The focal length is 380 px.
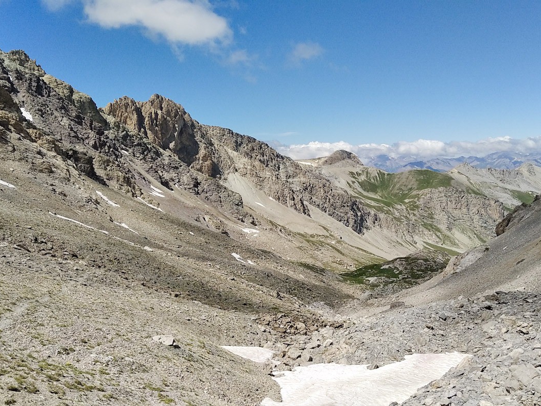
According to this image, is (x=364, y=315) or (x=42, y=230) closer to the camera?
(x=42, y=230)

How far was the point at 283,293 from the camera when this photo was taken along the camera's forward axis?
177 ft

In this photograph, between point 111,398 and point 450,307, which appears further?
point 450,307

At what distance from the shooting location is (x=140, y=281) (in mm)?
38644

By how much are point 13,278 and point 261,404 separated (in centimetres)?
1971

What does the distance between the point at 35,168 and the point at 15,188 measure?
1217 cm

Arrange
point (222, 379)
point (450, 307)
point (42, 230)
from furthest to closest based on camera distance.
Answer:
1. point (42, 230)
2. point (450, 307)
3. point (222, 379)

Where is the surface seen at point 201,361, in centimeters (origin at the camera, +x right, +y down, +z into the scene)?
(-437, 1007, 2445)

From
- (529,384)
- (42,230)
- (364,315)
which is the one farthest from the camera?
(364,315)

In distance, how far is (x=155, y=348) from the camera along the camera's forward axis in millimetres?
23643

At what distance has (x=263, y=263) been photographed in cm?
6990

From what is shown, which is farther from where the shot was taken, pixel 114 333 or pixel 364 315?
pixel 364 315

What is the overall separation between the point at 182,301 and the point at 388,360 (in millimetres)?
20348

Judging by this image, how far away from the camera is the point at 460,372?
1912cm

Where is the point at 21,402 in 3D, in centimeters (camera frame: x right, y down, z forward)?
(-882, 705, 1376)

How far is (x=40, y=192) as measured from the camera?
54130mm

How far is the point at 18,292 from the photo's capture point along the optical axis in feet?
83.5

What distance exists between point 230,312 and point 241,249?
1276 inches

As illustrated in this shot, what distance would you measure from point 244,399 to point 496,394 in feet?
40.9

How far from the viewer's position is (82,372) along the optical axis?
1830cm

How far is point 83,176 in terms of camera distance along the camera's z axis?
74.9 m

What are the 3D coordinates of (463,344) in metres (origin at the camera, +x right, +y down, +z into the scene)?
(12.67, 9.28, 25.04)

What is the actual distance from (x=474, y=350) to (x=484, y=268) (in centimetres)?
2812
